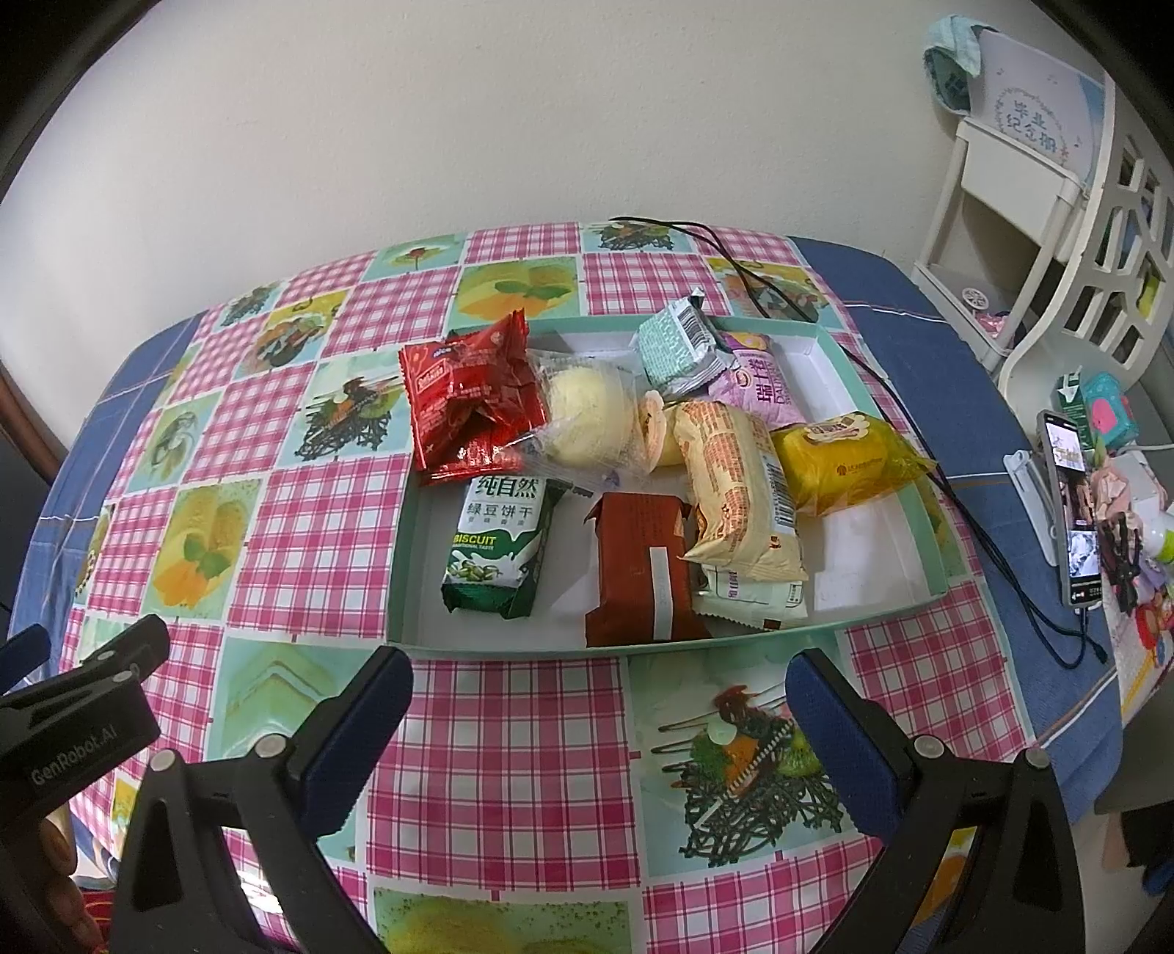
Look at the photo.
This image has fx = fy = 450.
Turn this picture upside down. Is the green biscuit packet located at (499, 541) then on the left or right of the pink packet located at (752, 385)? right
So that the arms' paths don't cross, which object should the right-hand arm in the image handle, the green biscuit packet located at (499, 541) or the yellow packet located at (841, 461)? the yellow packet
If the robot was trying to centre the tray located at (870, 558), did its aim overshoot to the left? yes
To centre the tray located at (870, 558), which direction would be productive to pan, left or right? right
